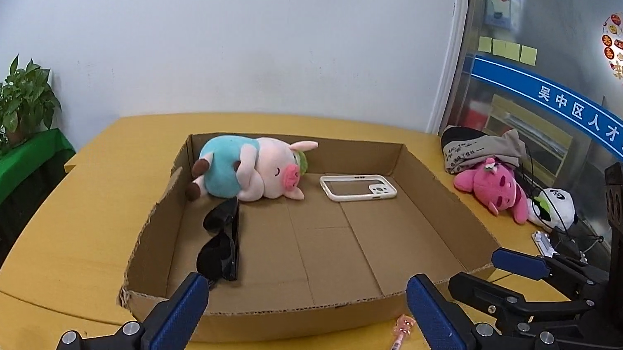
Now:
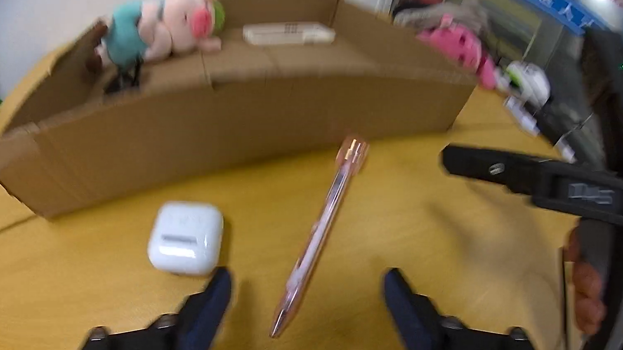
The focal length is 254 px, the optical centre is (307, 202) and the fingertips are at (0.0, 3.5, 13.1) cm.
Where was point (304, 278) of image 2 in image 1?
out of view
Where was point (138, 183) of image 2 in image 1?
[257, 339]
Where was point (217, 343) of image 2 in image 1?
out of view
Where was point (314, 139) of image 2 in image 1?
[381, 319]
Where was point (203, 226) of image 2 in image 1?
out of view
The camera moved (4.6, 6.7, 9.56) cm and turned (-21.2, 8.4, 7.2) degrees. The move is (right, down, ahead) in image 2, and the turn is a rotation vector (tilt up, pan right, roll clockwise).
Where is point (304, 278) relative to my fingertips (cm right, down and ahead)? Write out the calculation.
Same point in image 1: out of view, so can't triangulate
Estimated depth: about 14.2 cm
Right of the camera: about -0.2 cm
Down from the camera: about 4.4 cm
Offset = (right, down, depth) - fingertips = (-0.2, 4.4, 14.2) - (0.0, 3.5, 13.1) = (-0.2, 0.9, 1.1) cm
Between the fingers? maybe
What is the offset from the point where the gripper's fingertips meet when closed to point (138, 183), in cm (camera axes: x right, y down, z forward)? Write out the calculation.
Same point in image 1: (257, 339)
Lens distortion: too large to triangulate
Estimated depth: about 14.6 cm
Right of the camera: about -11.6 cm
Down from the camera: about -1.3 cm
Offset = (right, down, depth) - fingertips = (-11.6, -1.3, 14.6) - (0.0, 3.5, 13.1) = (-11.6, -4.8, 1.5) cm
Between the fingers? no
